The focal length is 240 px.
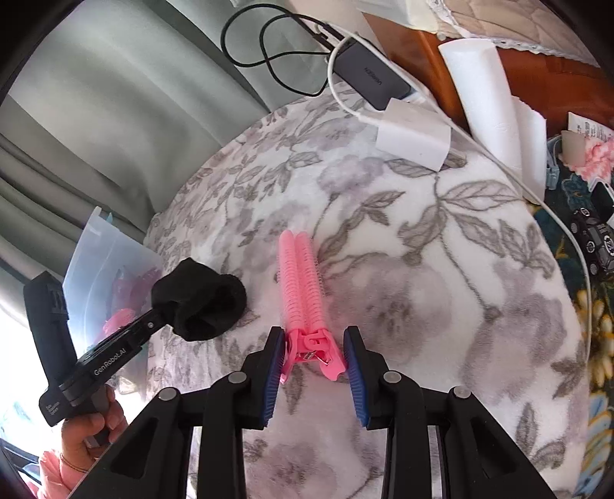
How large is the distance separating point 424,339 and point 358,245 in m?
0.075

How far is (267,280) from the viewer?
0.617 ft

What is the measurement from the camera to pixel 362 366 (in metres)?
0.085

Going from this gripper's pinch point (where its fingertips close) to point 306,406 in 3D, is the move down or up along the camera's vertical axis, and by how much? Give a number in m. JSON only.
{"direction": "down", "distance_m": 0.047}

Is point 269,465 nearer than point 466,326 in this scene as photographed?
No

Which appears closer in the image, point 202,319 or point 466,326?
point 466,326

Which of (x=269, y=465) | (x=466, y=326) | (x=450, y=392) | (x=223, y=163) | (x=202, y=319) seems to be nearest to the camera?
(x=450, y=392)

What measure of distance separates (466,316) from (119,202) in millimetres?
676

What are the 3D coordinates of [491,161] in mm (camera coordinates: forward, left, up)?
(119, -129, 78)

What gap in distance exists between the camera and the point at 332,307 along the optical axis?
14.7cm

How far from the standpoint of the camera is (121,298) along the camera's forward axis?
27.0 centimetres

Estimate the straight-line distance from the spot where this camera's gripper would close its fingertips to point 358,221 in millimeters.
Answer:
84

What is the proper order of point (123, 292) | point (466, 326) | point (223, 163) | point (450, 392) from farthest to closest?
point (223, 163) → point (123, 292) → point (466, 326) → point (450, 392)

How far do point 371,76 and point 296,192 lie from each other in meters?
0.129

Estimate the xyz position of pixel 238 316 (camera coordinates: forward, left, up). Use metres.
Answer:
(0.186, 0.060, -0.038)

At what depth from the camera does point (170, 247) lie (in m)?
0.365

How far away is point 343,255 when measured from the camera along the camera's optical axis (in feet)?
0.518

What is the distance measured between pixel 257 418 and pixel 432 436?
8.7 cm

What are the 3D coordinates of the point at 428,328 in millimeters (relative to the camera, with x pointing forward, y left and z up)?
(109, -61, -30)

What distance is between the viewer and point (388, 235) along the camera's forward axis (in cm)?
14.5

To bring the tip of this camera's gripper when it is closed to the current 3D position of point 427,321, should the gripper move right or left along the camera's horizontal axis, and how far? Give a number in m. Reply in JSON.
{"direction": "right", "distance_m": 0.060}

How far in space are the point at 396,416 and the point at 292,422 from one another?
0.095m

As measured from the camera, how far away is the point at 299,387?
13.6cm

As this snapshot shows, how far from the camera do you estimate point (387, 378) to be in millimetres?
76

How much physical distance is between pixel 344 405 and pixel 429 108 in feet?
0.734

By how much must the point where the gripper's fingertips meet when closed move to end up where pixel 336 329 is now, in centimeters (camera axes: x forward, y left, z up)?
(1.0, -1.4, 0.1)

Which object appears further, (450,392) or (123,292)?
(123,292)
